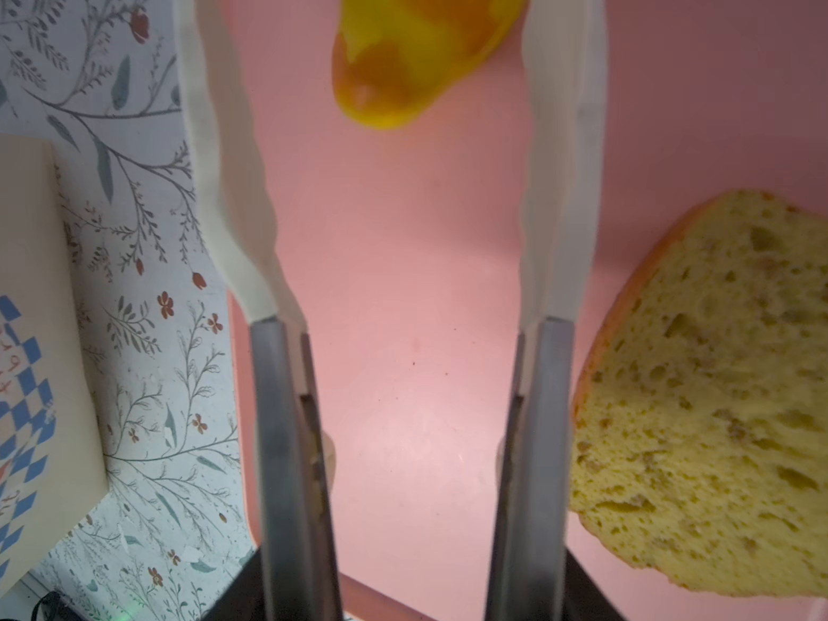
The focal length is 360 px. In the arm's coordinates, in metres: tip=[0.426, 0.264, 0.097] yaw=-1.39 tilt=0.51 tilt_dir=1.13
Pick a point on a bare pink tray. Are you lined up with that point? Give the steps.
Bare pink tray: pixel (403, 359)
Where the gripper would land: (476, 403)
Offset right in the picture ≈ -0.035 m
Offset up in the picture ≈ 0.015 m
Picture right, in the arm's axes = (cos(yaw), sin(yaw)) = (cos(-1.39), sin(-1.39)) = (0.180, -0.984)
Picture up, in the arm's axes = (-sin(yaw), cos(yaw)) = (0.984, 0.180)
Move = offset right * picture right + offset up * picture up = -0.035 * (0.180, -0.984) + 0.015 * (0.984, 0.180) = (0.008, 0.037) m
Goal = tip + move = (0.426, 0.264) + (0.008, 0.037) = (0.434, 0.301) m
Distance to move = sqrt(0.008^2 + 0.037^2) = 0.038 m
Lined up (within 0.02 m)? 0.038 >= 0.02, so no
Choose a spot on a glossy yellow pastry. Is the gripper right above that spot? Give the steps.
Glossy yellow pastry: pixel (420, 60)
Where the gripper would land: (476, 403)
Offset right in the picture ≈ -0.011 m
Offset up in the picture ≈ 0.116 m
Picture right, in the arm's axes = (cos(yaw), sin(yaw)) = (cos(-1.39), sin(-1.39)) = (0.180, -0.984)
Picture up, in the arm's axes = (-sin(yaw), cos(yaw)) = (0.984, 0.180)
Move = offset right * picture right + offset up * picture up = -0.011 * (0.180, -0.984) + 0.116 * (0.984, 0.180) = (0.112, 0.032) m
Goal = tip + move = (0.426, 0.264) + (0.112, 0.032) = (0.538, 0.296) m
Distance to move = sqrt(0.112^2 + 0.032^2) = 0.116 m
Lined up (within 0.02 m)? 0.116 >= 0.02, so no
